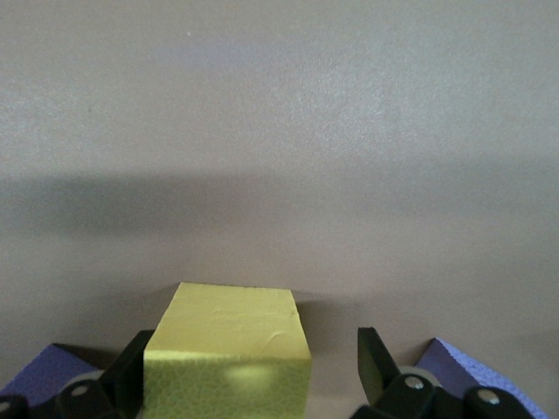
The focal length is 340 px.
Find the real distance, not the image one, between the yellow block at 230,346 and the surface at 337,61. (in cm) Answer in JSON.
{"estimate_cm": 14.0}
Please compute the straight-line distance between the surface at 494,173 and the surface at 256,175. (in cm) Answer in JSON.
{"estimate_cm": 13.0}
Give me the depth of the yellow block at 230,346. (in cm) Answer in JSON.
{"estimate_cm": 12.5}
